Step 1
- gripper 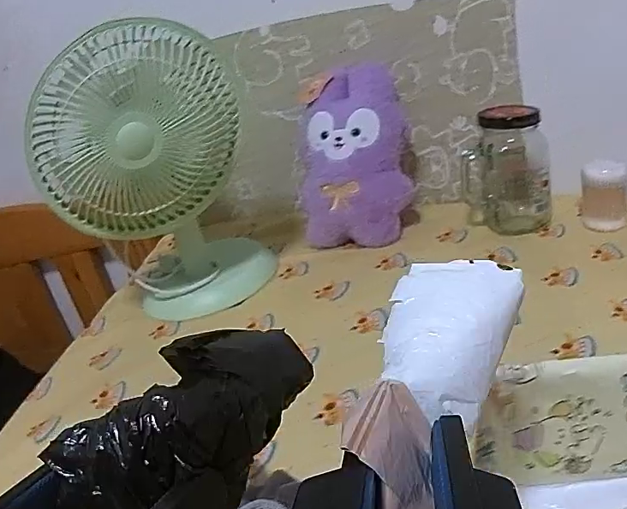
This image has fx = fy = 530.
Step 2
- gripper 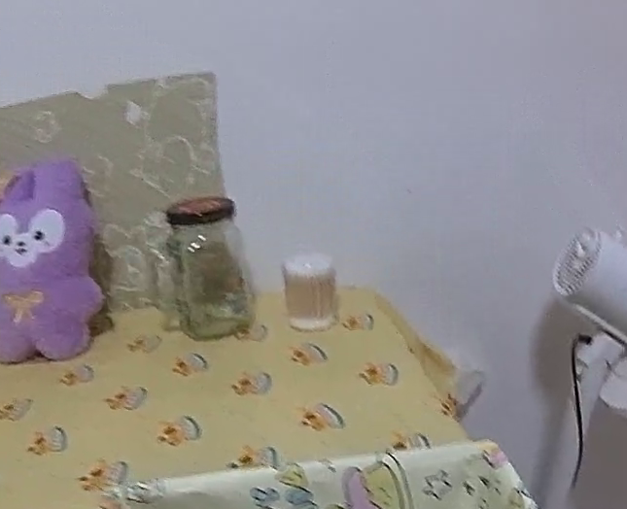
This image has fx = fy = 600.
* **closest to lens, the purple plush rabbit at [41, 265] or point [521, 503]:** point [521, 503]
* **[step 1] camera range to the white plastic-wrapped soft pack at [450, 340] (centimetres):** 13
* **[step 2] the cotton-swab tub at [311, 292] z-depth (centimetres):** 62
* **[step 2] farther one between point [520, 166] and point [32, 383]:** point [520, 166]
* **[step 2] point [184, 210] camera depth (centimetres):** 60
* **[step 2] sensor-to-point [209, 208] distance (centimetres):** 59
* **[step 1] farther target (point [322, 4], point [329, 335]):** point [322, 4]
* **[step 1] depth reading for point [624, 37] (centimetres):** 54
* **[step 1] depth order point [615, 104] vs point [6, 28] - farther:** point [6, 28]
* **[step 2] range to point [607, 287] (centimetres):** 63
